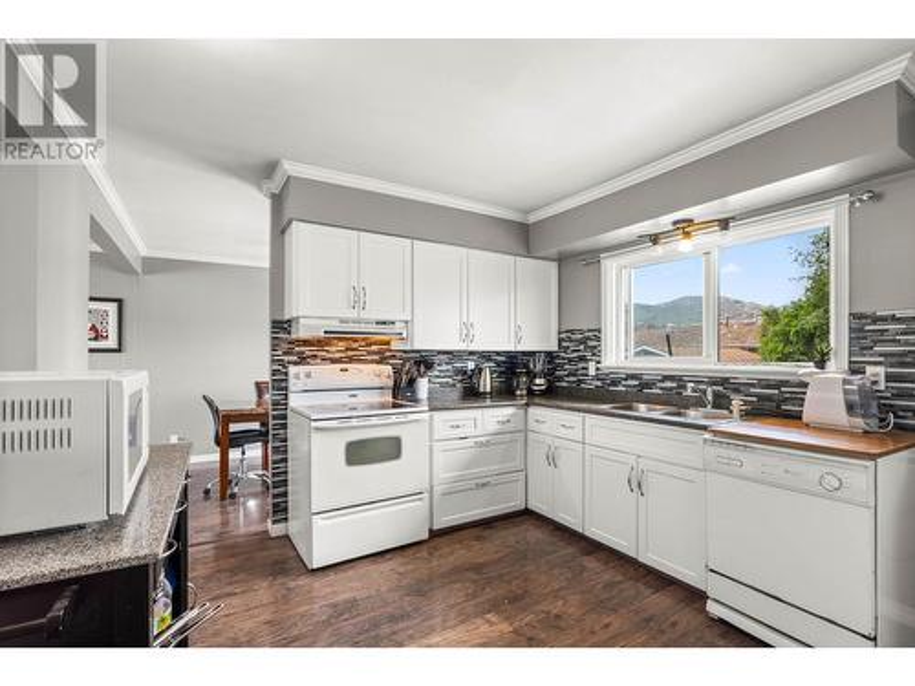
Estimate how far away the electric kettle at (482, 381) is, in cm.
375.6
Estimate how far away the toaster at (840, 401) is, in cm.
206.1
